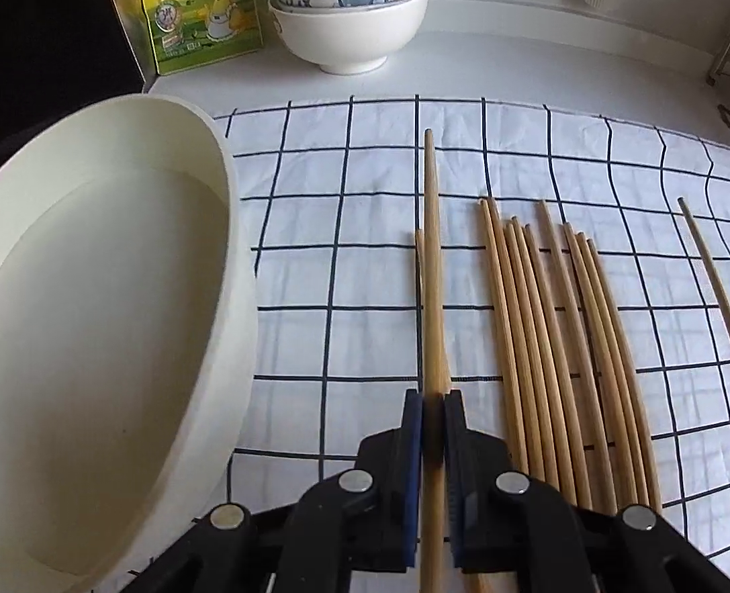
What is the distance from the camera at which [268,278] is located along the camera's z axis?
233 millimetres

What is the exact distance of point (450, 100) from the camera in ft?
0.862

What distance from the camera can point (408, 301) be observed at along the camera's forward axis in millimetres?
217

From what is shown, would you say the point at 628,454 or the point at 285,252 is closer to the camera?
the point at 628,454

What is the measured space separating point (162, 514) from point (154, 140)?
0.221m

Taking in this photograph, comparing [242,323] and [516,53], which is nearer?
[242,323]

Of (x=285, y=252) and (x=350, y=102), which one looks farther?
(x=350, y=102)

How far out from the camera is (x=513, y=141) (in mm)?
257

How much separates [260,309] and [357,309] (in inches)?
2.14

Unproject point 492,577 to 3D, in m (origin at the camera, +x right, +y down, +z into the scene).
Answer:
(0.053, 0.128, 0.149)

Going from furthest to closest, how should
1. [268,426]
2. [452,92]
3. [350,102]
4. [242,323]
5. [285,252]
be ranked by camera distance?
1. [452,92]
2. [350,102]
3. [285,252]
4. [268,426]
5. [242,323]

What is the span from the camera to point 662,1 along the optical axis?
0.891 feet

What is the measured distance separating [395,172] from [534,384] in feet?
0.514

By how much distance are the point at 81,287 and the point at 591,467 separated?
305 mm

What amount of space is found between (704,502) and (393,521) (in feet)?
0.672

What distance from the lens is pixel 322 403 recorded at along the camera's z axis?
0.196 meters

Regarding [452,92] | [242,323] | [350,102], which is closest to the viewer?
[242,323]

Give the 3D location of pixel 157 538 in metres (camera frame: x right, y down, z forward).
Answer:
(-0.076, 0.082, 0.111)

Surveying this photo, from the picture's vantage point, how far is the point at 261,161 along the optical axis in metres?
0.273

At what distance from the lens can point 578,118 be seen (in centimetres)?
24.5

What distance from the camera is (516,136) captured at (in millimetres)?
257

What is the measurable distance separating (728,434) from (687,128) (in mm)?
300

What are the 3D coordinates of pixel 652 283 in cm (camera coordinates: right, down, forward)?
(17.7, -0.9, 21.0)
